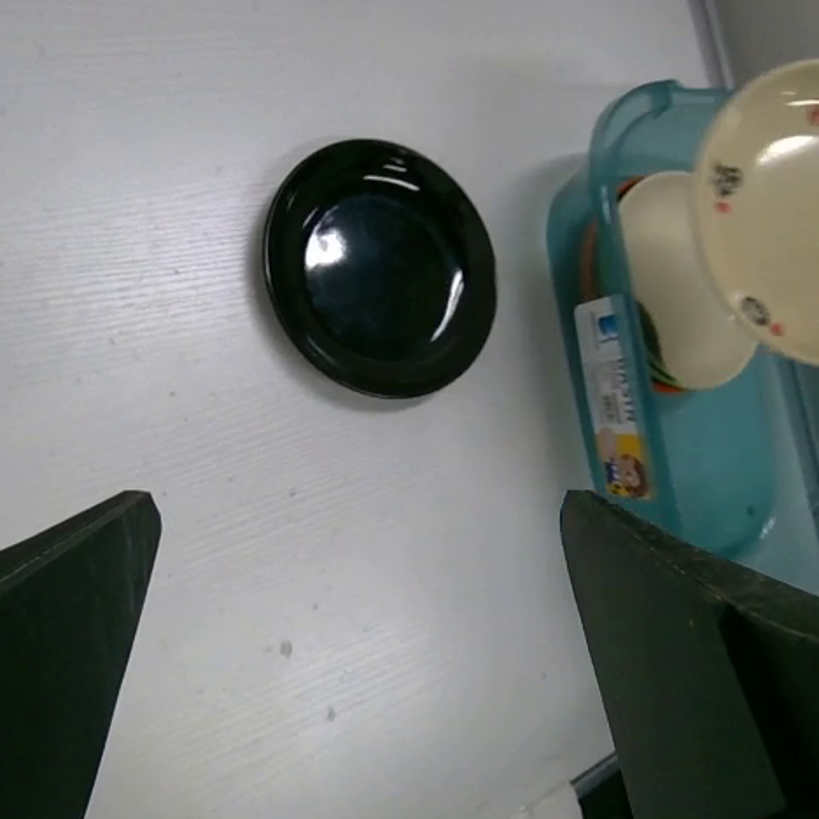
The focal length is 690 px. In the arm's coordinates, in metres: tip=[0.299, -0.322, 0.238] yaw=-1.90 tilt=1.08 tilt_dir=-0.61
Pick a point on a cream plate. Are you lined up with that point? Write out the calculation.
Cream plate: at (816, 175)
Going straight down, the gripper lands at: (174, 513)
Offset right in the picture ≈ 0.281 m
Offset up in the picture ≈ 0.166 m
Picture right, in the arm's axes = (cos(yaw), sin(yaw)) = (cos(-1.90), sin(-1.90)) = (-0.323, -0.946)
Picture up, in the arm's axes = (-sin(yaw), cos(yaw)) = (0.946, -0.323)
Move = offset right · picture right + offset up · picture up = 0.281 · (-0.323, -0.946) + 0.166 · (0.946, -0.323) = (0.066, -0.319) m
Target = tip + move = (0.299, -0.322) + (0.066, -0.319) = (0.365, -0.641) m
Length of the move = √(0.066² + (-0.319)²) = 0.326 m
Lined up (within 0.02 m)? 0.326 ≥ 0.02, so no
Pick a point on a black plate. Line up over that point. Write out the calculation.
Black plate: at (380, 258)
Going straight down, the gripper lands at: (174, 513)
Offset right in the picture ≈ 0.110 m
Offset up in the picture ≈ 0.146 m
Picture right, in the arm's axes = (cos(yaw), sin(yaw)) = (cos(-1.90), sin(-1.90)) = (-0.323, -0.946)
Picture up, in the arm's axes = (-sin(yaw), cos(yaw)) = (0.946, -0.323)
Move = offset right · picture right + offset up · picture up = 0.110 · (-0.323, -0.946) + 0.146 · (0.946, -0.323) = (0.103, -0.151) m
Target = tip + move = (0.299, -0.322) + (0.103, -0.151) = (0.402, -0.473) m
Length of the move = √(0.103² + (-0.151)²) = 0.183 m
Already lined up (within 0.02 m)? 0.183 ≥ 0.02, so no
